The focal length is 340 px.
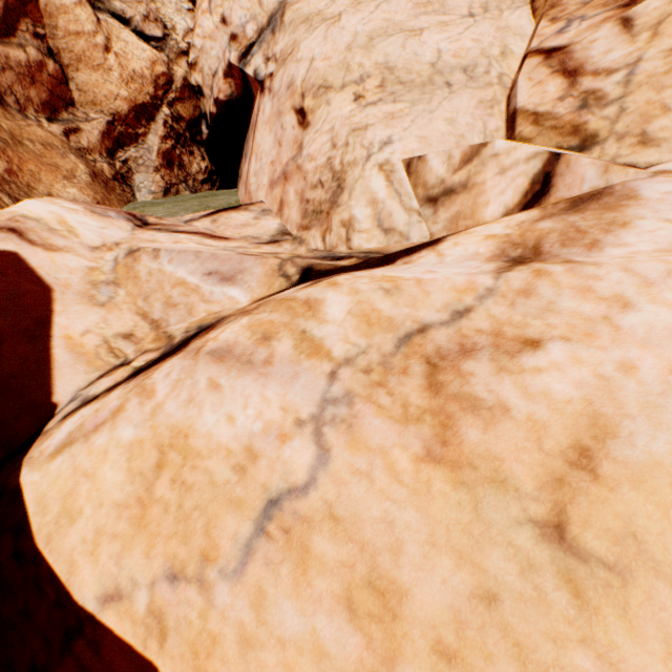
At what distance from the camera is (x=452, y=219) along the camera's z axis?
19.0 feet

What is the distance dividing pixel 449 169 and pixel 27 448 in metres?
7.26

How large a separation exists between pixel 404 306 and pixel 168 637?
3.40 metres

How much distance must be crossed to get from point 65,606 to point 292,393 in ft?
8.21

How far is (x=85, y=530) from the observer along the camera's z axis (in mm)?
2951

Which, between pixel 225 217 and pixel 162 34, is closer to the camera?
pixel 225 217

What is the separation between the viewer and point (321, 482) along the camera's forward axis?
9.05 ft

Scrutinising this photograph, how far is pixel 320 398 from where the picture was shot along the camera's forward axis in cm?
326

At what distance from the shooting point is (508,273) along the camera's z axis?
10.8ft

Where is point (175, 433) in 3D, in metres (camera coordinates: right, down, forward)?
(-1.61, 0.98, 3.38)

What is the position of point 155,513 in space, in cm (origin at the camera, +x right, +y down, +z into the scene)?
(-156, 154, 290)

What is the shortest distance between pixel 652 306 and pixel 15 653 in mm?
5861

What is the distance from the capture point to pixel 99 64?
40.0 feet

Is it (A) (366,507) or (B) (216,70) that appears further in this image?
(B) (216,70)

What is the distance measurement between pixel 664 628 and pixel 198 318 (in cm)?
580

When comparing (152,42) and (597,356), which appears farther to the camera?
(152,42)

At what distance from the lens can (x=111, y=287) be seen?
6.54m

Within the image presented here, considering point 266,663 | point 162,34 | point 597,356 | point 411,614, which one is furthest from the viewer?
point 162,34

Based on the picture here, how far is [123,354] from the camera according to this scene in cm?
546

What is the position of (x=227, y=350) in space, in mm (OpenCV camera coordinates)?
(-1280, 167, 3959)

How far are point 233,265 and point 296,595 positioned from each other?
5.23 m

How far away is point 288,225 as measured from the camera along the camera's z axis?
8602mm

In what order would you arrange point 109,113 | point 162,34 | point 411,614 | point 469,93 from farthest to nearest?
point 162,34, point 109,113, point 469,93, point 411,614
